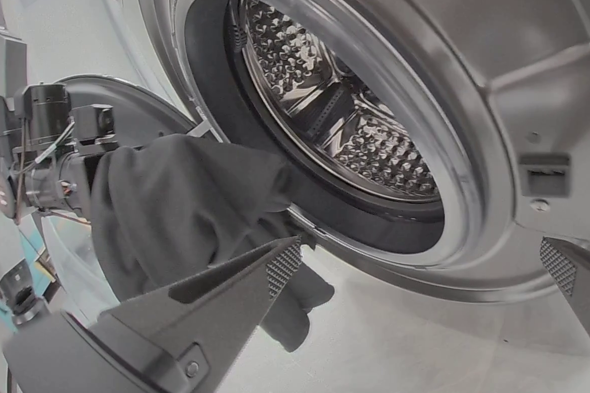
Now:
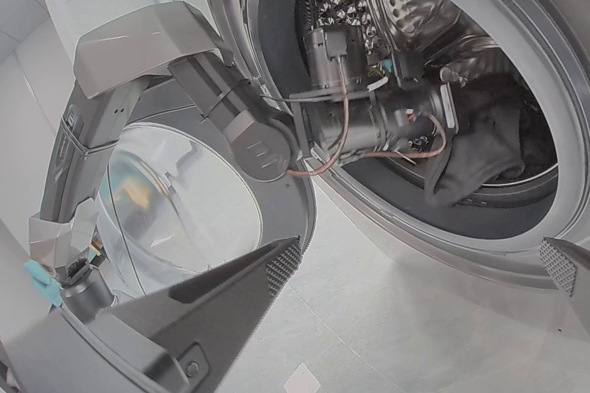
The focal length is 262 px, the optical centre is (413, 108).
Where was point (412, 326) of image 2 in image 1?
[363, 345]
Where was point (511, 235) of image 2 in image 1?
[424, 249]
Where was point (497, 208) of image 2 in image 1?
[421, 224]
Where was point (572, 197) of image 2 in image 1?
[455, 212]
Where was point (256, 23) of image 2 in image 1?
[184, 47]
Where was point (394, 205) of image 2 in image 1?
[326, 223]
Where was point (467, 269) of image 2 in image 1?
[402, 285]
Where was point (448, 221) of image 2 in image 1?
[376, 237]
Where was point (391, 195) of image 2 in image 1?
[323, 214]
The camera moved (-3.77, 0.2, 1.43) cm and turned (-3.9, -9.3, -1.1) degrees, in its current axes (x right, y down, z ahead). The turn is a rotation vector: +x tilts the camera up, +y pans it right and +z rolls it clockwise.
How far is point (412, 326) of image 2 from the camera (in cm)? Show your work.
Same point in image 1: (363, 345)
Lens distortion: too large to triangulate
Depth by eye ≈ 45.4 cm
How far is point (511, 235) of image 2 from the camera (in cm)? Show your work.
Same point in image 1: (424, 249)
Lens distortion: too large to triangulate
Depth by eye ≈ 20.0 cm
